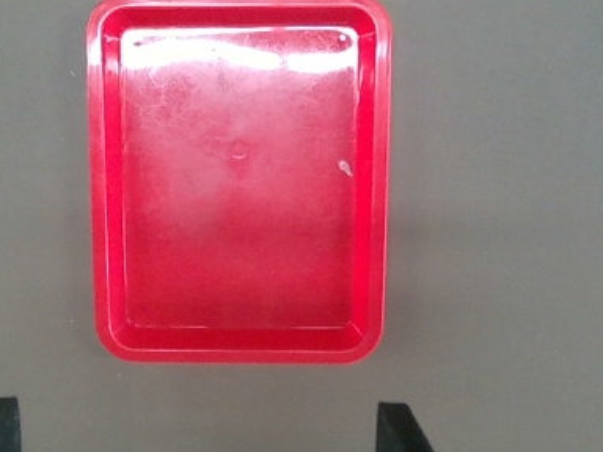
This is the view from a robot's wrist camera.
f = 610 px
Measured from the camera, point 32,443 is 60.0 cm away.
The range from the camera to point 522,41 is 56.2 cm.
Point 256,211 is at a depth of 57.2 cm.
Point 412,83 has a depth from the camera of 56.2 cm.
